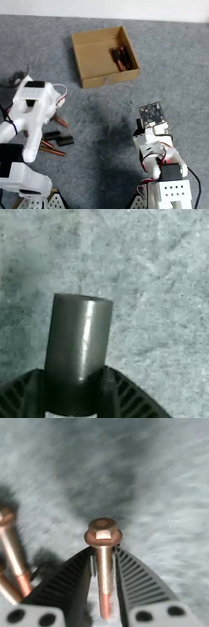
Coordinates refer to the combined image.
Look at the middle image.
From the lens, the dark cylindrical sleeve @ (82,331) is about 121mm away.
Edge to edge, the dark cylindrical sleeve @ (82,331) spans 18mm.
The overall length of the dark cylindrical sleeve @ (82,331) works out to 37mm.
